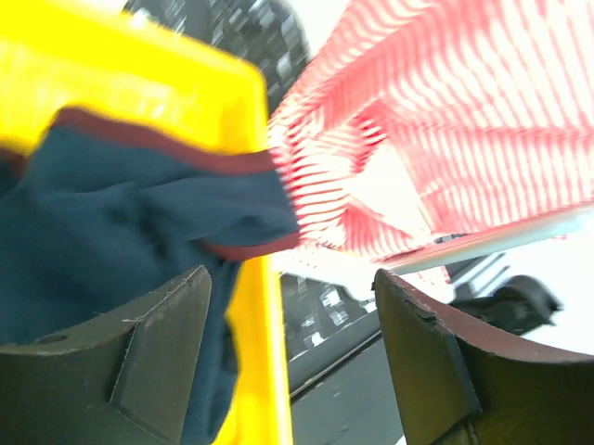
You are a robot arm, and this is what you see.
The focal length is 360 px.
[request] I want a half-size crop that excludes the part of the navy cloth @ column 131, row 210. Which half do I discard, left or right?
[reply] left
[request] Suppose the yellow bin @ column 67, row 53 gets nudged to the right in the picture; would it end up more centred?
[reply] yes
